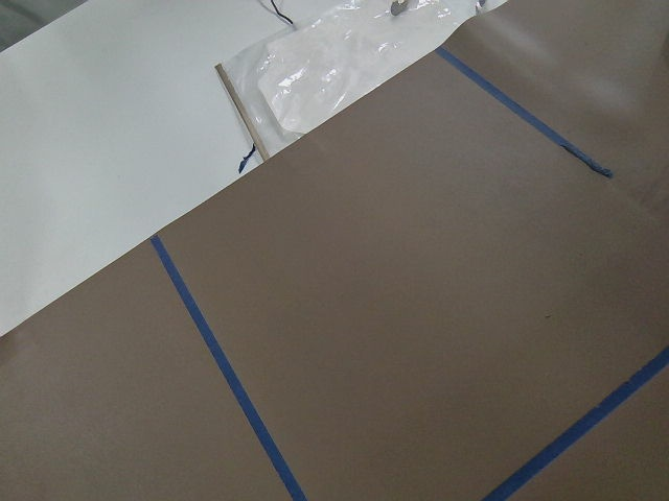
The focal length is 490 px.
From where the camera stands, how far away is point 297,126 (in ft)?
2.329

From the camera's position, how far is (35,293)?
675mm

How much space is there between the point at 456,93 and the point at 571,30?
0.518ft

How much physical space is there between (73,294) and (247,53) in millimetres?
485

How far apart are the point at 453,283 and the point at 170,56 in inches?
26.12

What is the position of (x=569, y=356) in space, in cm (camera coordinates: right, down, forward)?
(19.7, 8.7, 40.8)

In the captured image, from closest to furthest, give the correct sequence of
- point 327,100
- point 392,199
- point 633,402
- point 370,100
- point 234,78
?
point 633,402, point 392,199, point 370,100, point 327,100, point 234,78

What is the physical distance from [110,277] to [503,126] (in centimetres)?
45.8

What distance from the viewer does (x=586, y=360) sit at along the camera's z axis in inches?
15.92

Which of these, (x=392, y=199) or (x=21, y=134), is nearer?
(x=392, y=199)

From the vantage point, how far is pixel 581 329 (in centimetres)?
41.6

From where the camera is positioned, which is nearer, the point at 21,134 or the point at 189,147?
the point at 189,147

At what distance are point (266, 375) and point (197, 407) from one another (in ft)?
0.231

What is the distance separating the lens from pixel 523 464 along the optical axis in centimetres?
38.0

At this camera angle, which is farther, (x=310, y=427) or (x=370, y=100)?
(x=370, y=100)

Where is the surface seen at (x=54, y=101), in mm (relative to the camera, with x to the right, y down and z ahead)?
(-490, -266, 848)

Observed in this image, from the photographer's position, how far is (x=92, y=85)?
84.7 centimetres

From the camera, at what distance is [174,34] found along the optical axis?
2.841 feet

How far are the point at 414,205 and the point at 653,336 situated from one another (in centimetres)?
24.0

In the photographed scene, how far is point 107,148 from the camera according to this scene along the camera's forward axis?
77.2 centimetres

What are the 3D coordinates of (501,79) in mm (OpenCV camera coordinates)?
(189, -197, 552)

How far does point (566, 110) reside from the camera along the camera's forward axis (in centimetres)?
51.7

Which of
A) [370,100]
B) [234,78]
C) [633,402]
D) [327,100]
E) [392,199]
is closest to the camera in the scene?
[633,402]
